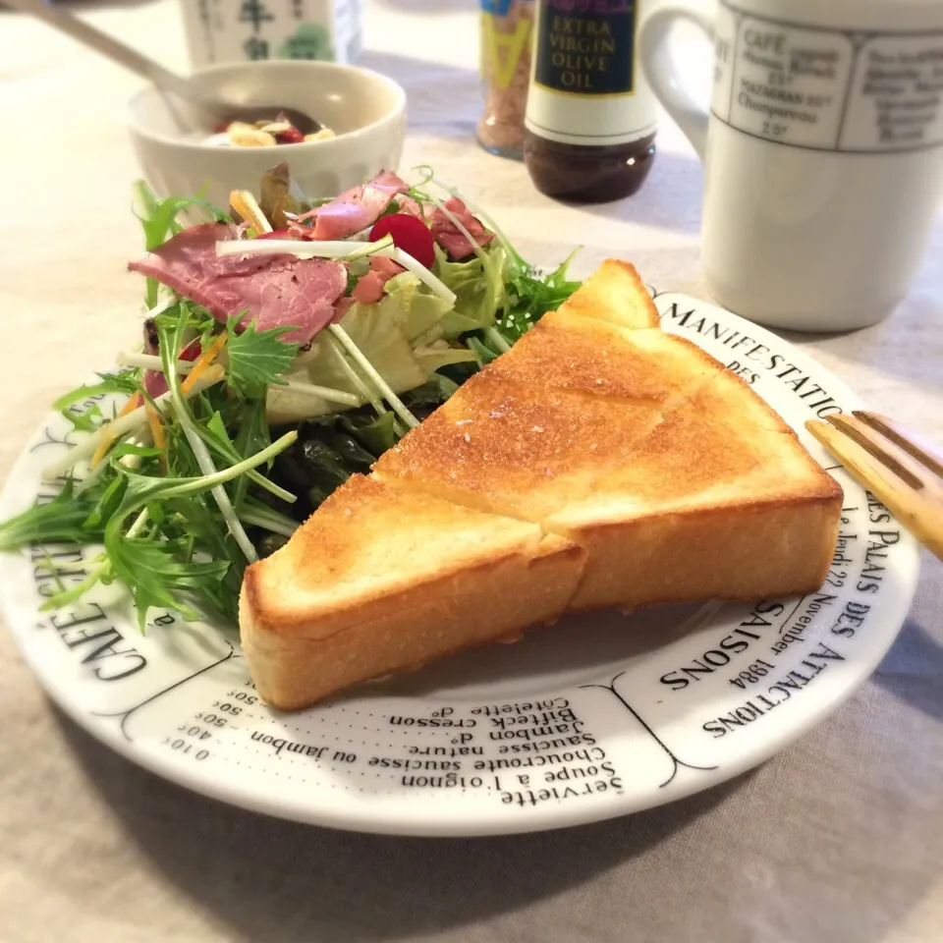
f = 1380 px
how far is the fork tine near (875, 449) from the lettuce leaf near (473, 288) in real life
(in centimeters) Tell me briefly. roughly 13.1 centimeters
From the camera, how far is the fork tine near (875, 449)? (in centimeters) Tell me briefly. Estimated at 36.3 centimeters.
Find the depth of the lettuce leaf near (473, 288). (in centimeters) Tell me briefly. Close to 42.1 centimeters.
Depth reading at the toasted bread triangle? (in centimeters) Answer in a sentence. I'd say 33.7 centimeters.
